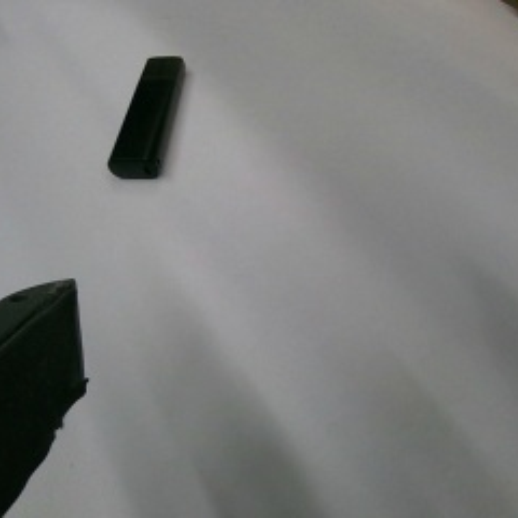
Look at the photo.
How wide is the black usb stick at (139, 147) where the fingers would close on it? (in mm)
about 18 mm

